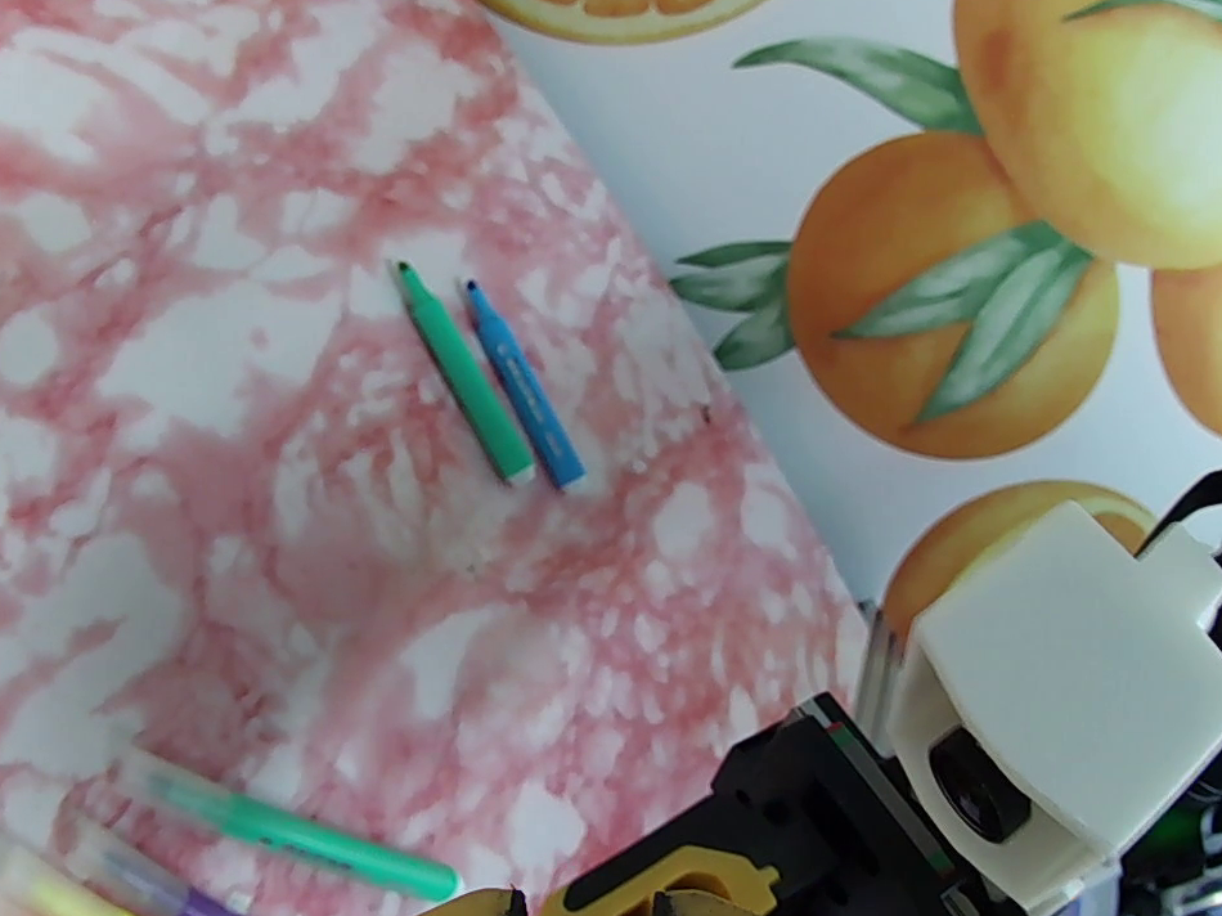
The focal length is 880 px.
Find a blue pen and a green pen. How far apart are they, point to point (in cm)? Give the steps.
Blue pen: at (513, 369), depth ~ 43.9 cm
Green pen: at (502, 443), depth ~ 40.9 cm
Difference in the image plane ~ 3.9 cm
Depth difference = 43.9 - 40.9 = 3.0 cm
Distance = sqrt(difference in the image plane**2 + depth difference**2) = sqrt(3.9**2 + 3.0**2) = 4.9 cm
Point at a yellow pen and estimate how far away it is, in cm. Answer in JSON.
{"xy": [22, 876], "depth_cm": 18.4}
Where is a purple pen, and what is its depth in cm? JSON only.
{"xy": [102, 858], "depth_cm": 20.4}
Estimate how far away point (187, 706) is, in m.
0.25
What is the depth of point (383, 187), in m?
0.42
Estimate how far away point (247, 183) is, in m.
0.35
